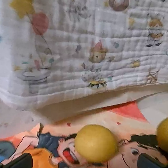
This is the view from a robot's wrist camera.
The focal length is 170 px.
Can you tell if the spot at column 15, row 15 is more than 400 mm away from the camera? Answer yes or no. No.
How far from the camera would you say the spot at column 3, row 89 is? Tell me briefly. I'd estimate 175 mm.
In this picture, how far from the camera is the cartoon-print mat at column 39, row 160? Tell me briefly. The depth is 224 mm.
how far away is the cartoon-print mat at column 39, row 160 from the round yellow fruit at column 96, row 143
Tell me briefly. About 94 mm.
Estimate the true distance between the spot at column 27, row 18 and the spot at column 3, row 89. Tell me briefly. It comes to 85 mm.
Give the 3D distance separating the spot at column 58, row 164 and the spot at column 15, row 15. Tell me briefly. Roughly 206 mm in a straight line.
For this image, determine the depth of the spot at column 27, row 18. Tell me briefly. It's roughly 160 mm from the lens.
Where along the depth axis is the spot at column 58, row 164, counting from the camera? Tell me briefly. It's 222 mm away.
